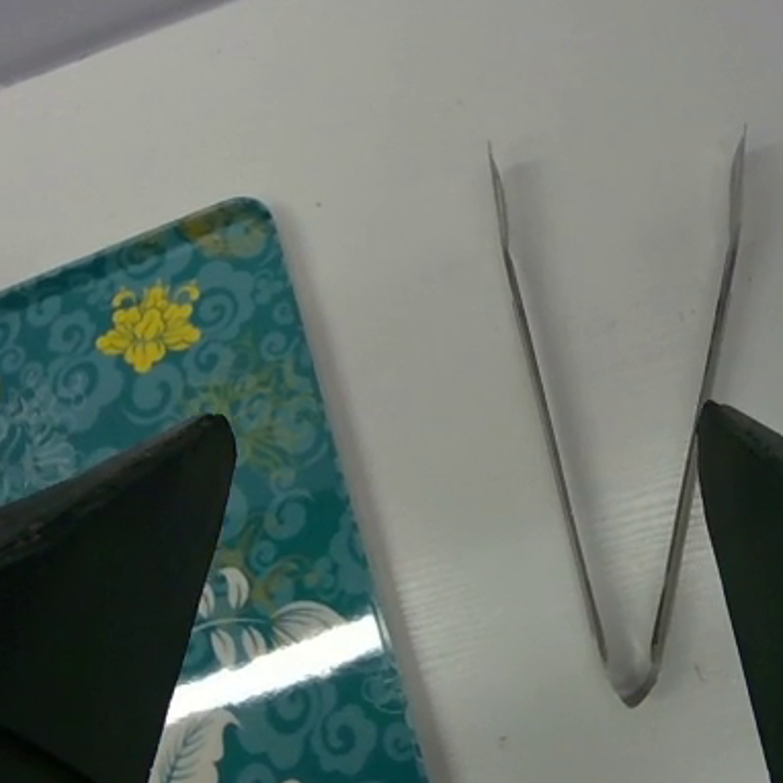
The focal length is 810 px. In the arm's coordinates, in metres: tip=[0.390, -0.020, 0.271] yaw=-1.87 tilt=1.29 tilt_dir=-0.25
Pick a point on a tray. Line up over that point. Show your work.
Tray: pixel (54, 419)
Going straight down, the gripper lands at: (576, 573)
Error right in the image: about -0.279 m
Error up in the image: about 0.087 m
Image right, in the arm's axes = (cos(yaw), sin(yaw)) = (cos(-1.87), sin(-1.87)) = (-0.295, -0.956)
Image up, in the arm's axes = (-sin(yaw), cos(yaw)) = (0.956, -0.295)
Move = error right * image right + error up * image up = -0.279 * (-0.295, -0.956) + 0.087 * (0.956, -0.295) = (0.165, 0.241) m
Goal = tip + move = (0.390, -0.020) + (0.165, 0.241) = (0.555, 0.221) m
Distance to move = sqrt(0.165^2 + 0.241^2) = 0.292 m
Already lined up (within 0.02 m)? 0.292 >= 0.02, so no
